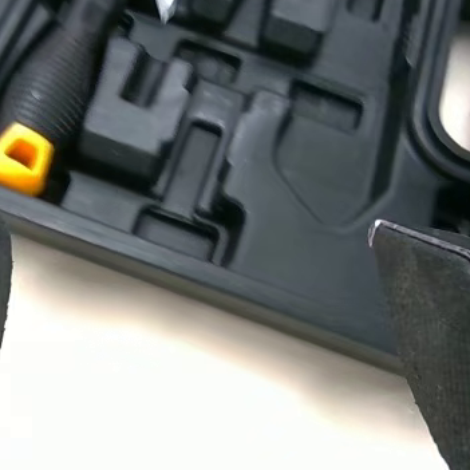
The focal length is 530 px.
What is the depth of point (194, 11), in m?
0.192
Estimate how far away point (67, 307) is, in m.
0.162
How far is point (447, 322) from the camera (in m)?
0.077
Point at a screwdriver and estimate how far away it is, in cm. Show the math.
Position in the image: (40, 113)
Edges: (33, 51), (95, 79)
Apparent size = sqrt((95 - 33)^2 + (79 - 51)^2) = 68 px
Real size ≈ 2.2 cm
Distance from the camera = focal length * real size / apparent size = 530 * 2.2 / 68 = 17.1 cm
